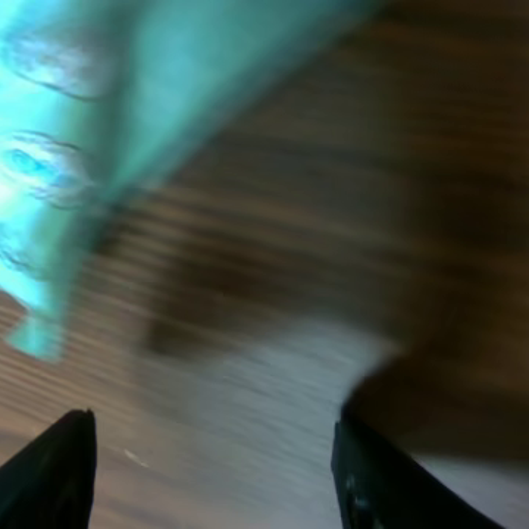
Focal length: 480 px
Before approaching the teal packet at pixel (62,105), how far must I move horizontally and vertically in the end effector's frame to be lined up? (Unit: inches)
It's 1.1 inches left and 2.4 inches up.
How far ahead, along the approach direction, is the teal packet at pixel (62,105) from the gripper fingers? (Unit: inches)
Close to 0.7 inches.
